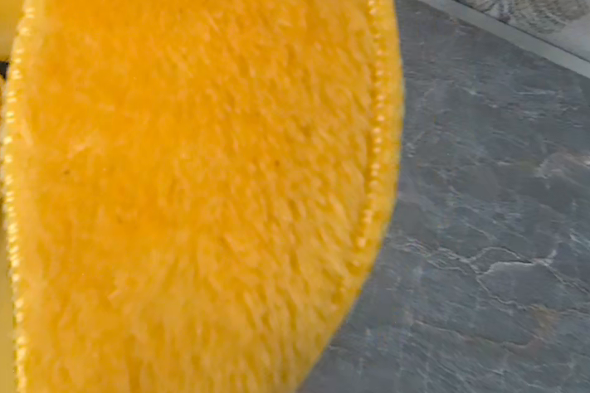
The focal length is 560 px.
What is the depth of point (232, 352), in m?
0.083
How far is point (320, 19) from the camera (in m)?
0.094
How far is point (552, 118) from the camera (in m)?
0.335
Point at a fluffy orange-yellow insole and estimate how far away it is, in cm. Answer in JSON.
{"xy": [207, 89], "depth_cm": 9.6}
